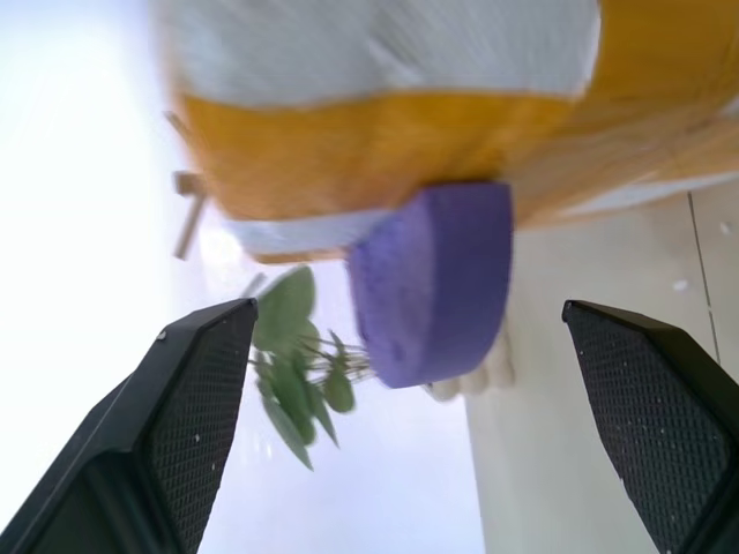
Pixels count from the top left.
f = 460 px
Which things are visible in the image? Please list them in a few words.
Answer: Gripper fingers, purple block, orange-and-white item, green leaves
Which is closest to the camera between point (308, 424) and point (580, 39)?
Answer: The nearer one is point (580, 39).
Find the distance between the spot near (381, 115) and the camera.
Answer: Looks like 6.6 cm.
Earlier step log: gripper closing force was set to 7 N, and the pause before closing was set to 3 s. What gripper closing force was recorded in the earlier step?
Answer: The recorded gripper closing force was 7 N.
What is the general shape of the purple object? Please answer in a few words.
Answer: A chunky, angular block
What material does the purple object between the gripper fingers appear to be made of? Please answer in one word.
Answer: Foam
